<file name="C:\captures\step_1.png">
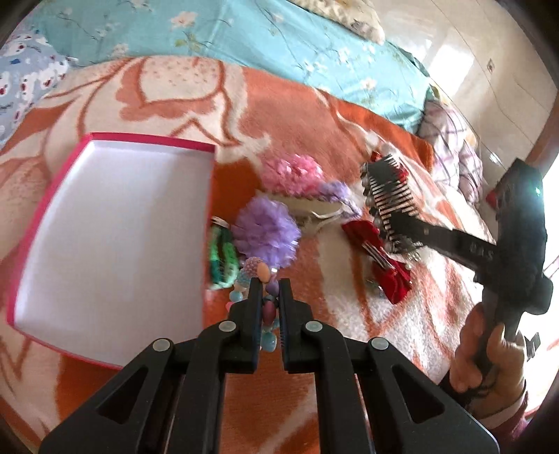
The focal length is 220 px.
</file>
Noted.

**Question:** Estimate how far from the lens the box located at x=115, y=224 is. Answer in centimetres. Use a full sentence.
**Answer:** In camera coordinates, the box located at x=115, y=224 has a depth of 19.8 centimeters.

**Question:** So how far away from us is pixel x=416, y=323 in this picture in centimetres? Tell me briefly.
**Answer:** The image puts pixel x=416, y=323 at a depth of 21.4 centimeters.

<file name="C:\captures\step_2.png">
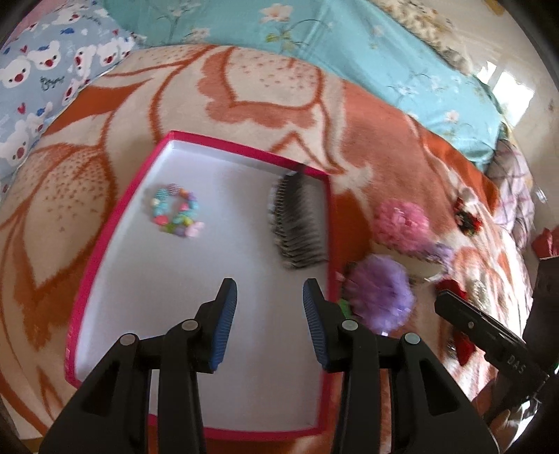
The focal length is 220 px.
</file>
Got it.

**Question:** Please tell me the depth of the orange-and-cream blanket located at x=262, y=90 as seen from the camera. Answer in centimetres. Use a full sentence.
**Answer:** Relative to the camera, the orange-and-cream blanket located at x=262, y=90 sits at a depth of 34.7 centimeters.

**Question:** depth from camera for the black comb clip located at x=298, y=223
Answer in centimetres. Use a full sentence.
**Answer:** From the lens, the black comb clip located at x=298, y=223 is about 21.5 centimeters away.

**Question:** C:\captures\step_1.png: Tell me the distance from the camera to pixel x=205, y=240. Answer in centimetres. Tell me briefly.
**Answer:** In camera coordinates, pixel x=205, y=240 has a depth of 21.0 centimeters.

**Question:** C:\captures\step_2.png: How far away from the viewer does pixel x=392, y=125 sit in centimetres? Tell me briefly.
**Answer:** Pixel x=392, y=125 has a depth from the camera of 40.6 centimeters.

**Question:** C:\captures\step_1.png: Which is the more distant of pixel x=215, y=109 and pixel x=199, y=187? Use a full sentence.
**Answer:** When pixel x=215, y=109 and pixel x=199, y=187 are compared by camera distance, the farther is pixel x=215, y=109.

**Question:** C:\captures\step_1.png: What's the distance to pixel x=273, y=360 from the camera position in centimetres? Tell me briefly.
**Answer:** In camera coordinates, pixel x=273, y=360 has a depth of 16.9 centimeters.

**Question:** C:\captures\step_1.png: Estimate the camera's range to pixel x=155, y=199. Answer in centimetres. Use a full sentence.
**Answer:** Judging by eye, pixel x=155, y=199 is 23.5 centimeters from the camera.

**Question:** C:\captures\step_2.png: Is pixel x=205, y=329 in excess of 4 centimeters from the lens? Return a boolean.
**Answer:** True

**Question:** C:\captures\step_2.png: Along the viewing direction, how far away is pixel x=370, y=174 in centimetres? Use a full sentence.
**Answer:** From where the picture was taken, pixel x=370, y=174 is about 33.6 centimeters away.

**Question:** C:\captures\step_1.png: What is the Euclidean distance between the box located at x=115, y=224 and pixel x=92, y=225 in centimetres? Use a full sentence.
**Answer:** distance from the box located at x=115, y=224 to pixel x=92, y=225 is roughly 3.1 centimeters

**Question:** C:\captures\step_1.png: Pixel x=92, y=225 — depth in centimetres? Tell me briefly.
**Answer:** The camera depth at pixel x=92, y=225 is 18.4 centimeters.

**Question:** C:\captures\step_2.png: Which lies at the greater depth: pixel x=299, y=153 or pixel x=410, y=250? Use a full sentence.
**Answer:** Between pixel x=410, y=250 and pixel x=299, y=153, the one that lies farther from the camera is pixel x=299, y=153.

